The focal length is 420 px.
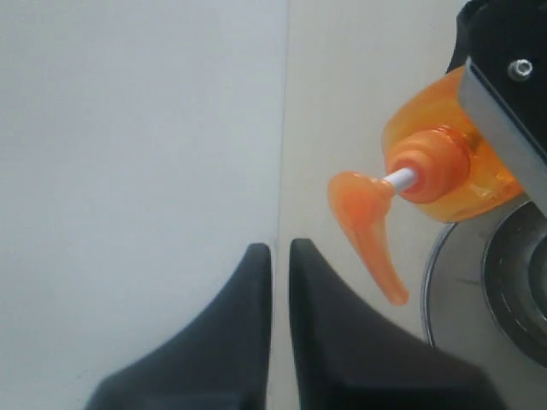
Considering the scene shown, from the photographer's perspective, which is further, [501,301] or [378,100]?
[378,100]

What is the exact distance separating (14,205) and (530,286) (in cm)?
45.2

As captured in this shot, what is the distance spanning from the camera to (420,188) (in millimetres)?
188

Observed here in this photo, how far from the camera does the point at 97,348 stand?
41.6 centimetres

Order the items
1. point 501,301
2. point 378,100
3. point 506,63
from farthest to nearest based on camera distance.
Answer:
1. point 378,100
2. point 501,301
3. point 506,63

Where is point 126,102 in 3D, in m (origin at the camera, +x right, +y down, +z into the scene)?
(-0.164, -0.094, 0.475)

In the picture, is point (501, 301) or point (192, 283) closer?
point (501, 301)

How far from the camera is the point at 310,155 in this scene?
449mm

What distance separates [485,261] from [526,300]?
0.035m

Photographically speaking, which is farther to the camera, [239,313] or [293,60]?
[293,60]

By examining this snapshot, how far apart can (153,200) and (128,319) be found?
0.409ft

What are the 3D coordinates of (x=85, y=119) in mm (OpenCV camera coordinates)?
(-198, -71, 451)

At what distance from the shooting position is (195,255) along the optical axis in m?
0.459

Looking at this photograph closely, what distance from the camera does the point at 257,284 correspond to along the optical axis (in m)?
0.099

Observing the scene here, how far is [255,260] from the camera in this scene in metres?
0.108

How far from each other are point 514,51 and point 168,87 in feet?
1.371

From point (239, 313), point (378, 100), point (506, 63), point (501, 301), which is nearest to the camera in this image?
point (239, 313)

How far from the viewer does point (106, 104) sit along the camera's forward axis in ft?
1.525

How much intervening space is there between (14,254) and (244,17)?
1.155 feet

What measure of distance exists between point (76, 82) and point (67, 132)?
5.7 cm

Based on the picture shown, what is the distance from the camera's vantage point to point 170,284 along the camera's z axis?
0.450m

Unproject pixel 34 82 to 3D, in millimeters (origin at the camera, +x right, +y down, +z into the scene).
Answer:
(-239, -104, 428)

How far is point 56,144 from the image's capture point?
0.435m
